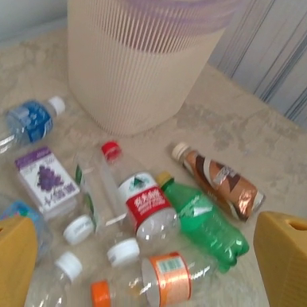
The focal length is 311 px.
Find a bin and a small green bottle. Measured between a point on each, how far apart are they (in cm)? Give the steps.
Bin: at (135, 60), depth ≈ 43.7 cm
Small green bottle: at (203, 219), depth ≈ 42.7 cm
Offset across the image ≈ 24.0 cm
Depth offset = 43.7 - 42.7 = 1.0 cm
Total distance = √(offset across the image² + depth offset²) = √(24.0² + 1.0²) = 24.0 cm
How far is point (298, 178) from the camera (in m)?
0.592
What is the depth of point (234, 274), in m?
0.439
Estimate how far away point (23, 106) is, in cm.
48.1
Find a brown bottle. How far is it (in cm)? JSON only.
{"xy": [221, 181], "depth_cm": 48.1}
